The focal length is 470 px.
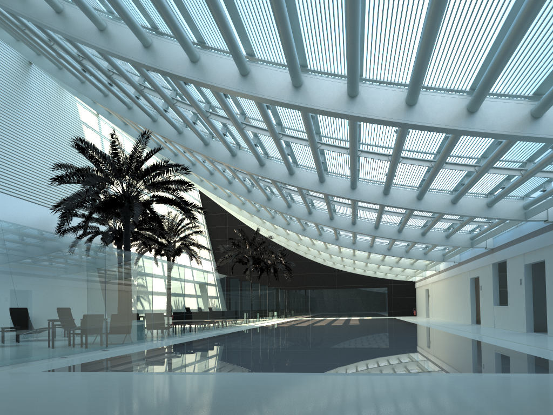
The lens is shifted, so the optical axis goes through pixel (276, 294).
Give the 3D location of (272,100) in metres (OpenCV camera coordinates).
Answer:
(-0.07, -3.33, 8.07)

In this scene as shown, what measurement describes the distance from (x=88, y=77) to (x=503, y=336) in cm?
1460

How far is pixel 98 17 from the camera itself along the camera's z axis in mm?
8282

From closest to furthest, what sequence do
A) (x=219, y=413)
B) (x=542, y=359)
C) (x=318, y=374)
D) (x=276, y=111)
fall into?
1. (x=219, y=413)
2. (x=318, y=374)
3. (x=542, y=359)
4. (x=276, y=111)

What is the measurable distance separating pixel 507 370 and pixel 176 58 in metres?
7.57

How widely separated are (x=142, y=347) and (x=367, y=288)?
32.6 meters

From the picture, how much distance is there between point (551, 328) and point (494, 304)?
575 centimetres

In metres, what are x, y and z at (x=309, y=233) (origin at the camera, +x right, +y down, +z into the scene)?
(1.85, -3.43, 26.29)

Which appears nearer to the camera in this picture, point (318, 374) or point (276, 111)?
point (318, 374)

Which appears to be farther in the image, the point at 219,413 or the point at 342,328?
the point at 342,328

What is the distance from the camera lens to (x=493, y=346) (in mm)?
11145

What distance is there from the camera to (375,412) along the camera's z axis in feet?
13.9

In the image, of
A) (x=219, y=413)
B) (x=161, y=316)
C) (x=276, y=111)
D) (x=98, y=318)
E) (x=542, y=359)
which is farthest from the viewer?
(x=161, y=316)

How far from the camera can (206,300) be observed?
20.2 m

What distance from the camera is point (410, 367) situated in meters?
7.68

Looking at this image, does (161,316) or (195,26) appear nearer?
(195,26)

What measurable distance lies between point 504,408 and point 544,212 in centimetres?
1074

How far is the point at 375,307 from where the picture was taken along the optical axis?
1681 inches

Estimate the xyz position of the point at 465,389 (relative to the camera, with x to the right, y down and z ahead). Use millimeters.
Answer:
(2124, 1062, 5284)

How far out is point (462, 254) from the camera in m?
24.4

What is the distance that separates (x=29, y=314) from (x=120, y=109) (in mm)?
8716

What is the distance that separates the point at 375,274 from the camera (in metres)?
43.5

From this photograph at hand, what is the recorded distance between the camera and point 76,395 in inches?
213
